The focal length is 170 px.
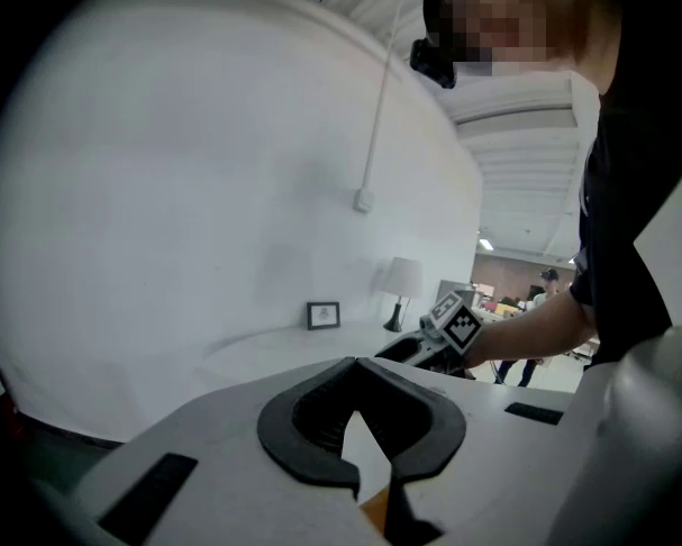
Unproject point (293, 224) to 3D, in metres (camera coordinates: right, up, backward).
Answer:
(-0.173, 0.179, -0.601)

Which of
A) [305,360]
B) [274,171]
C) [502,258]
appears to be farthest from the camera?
[502,258]

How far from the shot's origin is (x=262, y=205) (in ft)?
1.732

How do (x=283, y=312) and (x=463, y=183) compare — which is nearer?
(x=283, y=312)

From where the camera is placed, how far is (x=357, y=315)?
85.5 cm

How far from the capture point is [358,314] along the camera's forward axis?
856 millimetres

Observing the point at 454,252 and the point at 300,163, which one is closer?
the point at 300,163

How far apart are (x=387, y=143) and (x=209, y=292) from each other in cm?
103.9

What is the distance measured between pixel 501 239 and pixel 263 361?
17.713 feet

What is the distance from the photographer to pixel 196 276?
45.1 cm

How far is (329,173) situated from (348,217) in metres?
0.200

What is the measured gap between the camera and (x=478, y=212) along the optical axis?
1699 mm

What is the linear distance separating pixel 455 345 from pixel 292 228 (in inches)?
23.16

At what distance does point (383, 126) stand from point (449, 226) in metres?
0.976

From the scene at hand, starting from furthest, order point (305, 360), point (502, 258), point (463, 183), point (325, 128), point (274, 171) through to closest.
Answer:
point (502, 258) → point (463, 183) → point (325, 128) → point (274, 171) → point (305, 360)

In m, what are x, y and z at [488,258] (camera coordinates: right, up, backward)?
(4.379, 0.438, -4.054)

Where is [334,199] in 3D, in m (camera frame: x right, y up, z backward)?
(-0.030, 0.303, -0.667)

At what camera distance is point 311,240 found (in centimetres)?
65.2

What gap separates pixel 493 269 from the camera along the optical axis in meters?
3.909

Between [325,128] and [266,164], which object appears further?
[325,128]

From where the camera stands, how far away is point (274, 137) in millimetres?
490

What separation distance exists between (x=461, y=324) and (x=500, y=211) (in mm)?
3848

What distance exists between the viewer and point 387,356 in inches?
12.42
